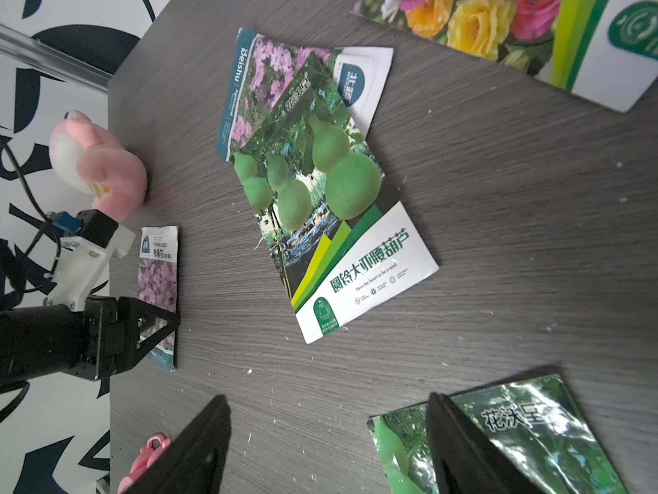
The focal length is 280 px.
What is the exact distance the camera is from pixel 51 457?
0.487m

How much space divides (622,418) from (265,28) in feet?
1.162

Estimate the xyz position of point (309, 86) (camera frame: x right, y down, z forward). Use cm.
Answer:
(-1.5, -11.5, 21.5)

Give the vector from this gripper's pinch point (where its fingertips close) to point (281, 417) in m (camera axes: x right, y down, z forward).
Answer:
(-0.043, 0.083, 0.140)

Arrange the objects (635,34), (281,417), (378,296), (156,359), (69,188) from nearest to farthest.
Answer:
(635,34)
(378,296)
(281,417)
(156,359)
(69,188)

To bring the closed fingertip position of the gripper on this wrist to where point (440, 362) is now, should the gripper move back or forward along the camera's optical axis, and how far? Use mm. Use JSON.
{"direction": "forward", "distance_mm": 61}

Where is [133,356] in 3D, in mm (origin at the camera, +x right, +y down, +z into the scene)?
(-190, 99, 272)

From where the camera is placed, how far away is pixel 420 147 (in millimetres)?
167

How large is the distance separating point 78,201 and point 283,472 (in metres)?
0.592

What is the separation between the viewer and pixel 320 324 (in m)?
0.207

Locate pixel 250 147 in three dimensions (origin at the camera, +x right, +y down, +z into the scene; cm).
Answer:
(-7.3, -8.6, 25.9)

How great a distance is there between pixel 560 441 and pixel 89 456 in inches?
29.14

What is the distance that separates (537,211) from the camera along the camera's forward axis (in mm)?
130

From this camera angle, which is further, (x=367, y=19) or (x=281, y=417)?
(x=281, y=417)

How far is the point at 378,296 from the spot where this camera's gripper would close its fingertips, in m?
0.092

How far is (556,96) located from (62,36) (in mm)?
729

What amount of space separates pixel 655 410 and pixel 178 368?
1.338ft

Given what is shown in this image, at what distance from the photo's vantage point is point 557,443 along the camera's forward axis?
122mm

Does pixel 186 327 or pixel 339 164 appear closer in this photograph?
pixel 339 164

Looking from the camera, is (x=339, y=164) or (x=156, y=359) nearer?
(x=339, y=164)

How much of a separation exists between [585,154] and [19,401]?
2.491ft

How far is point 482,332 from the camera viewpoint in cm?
14.3

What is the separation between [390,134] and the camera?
0.180 m

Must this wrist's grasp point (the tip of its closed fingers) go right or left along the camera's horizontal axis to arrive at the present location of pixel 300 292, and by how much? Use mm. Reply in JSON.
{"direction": "left", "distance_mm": 26}

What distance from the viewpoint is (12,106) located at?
485 millimetres

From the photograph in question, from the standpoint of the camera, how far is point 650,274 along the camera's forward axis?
107mm

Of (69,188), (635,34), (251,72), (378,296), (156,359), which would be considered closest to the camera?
(635,34)
